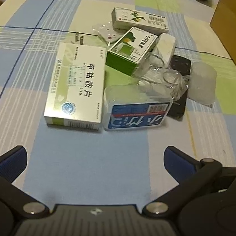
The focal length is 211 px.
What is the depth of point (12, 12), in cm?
45.5
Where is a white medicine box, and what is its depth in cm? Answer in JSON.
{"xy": [76, 89], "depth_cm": 26.4}
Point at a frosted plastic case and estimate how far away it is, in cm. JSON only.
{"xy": [202, 83], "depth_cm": 35.7}
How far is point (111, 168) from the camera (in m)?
0.233
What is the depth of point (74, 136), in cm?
25.7
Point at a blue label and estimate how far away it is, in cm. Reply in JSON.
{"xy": [136, 111], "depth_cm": 25.1}
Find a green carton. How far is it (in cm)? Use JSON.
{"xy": [130, 49], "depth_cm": 34.6}
